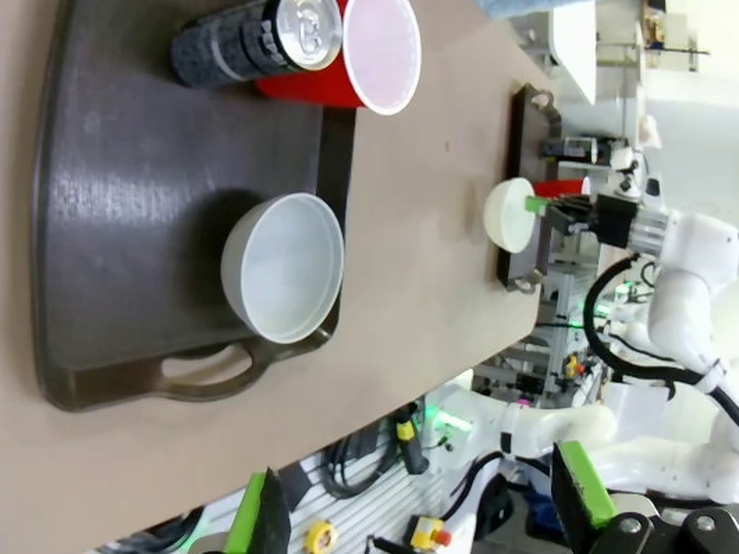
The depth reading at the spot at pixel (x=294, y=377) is 47.5 cm.
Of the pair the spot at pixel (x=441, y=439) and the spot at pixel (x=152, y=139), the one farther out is the spot at pixel (x=441, y=439).
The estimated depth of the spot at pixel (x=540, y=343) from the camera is 255.9 cm.
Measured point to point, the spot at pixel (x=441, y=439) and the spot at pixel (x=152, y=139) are 94.7 cm apart.
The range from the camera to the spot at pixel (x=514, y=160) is 87.1 cm.
